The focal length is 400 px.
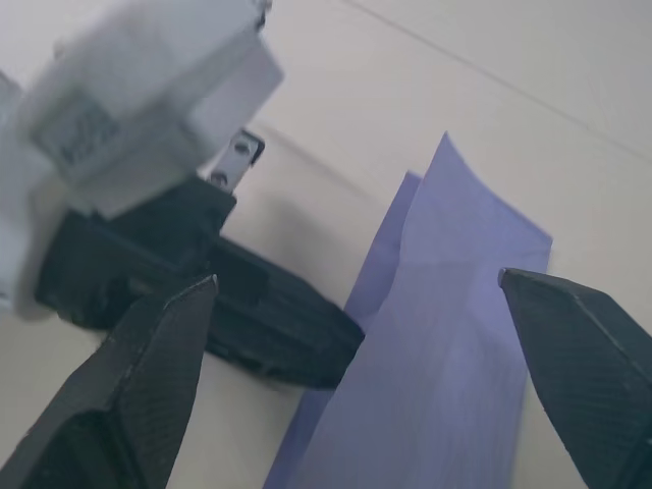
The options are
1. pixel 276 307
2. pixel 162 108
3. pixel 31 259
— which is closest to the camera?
pixel 162 108

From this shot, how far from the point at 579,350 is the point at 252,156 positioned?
0.112m

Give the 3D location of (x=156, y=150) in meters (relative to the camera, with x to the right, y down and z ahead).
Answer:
(-0.028, -0.015, 0.066)

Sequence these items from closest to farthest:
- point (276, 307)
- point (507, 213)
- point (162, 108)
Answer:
point (162, 108)
point (276, 307)
point (507, 213)

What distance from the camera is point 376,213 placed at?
194 millimetres

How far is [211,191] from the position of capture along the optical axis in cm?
11.1

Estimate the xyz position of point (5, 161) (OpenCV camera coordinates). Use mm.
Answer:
(-58, -15, 72)

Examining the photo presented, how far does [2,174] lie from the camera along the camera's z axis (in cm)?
7.3

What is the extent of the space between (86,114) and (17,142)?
1.8 cm

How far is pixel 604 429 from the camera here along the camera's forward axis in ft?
0.208

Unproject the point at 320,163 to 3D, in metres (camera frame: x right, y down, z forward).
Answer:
(-0.003, -0.041, 0.211)

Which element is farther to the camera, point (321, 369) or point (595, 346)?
point (321, 369)

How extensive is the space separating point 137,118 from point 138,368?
3.8cm

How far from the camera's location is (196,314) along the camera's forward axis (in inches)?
3.30

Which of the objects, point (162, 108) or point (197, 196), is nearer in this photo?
point (162, 108)

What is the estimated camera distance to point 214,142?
0.067 metres

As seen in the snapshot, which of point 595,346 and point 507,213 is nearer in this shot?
point 595,346

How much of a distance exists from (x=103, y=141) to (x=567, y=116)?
0.892 ft

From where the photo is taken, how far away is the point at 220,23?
60mm

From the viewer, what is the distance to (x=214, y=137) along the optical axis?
66 mm

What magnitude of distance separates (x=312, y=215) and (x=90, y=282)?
112 mm

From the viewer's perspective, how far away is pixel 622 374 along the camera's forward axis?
0.060 m

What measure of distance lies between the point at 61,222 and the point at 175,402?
0.154 feet
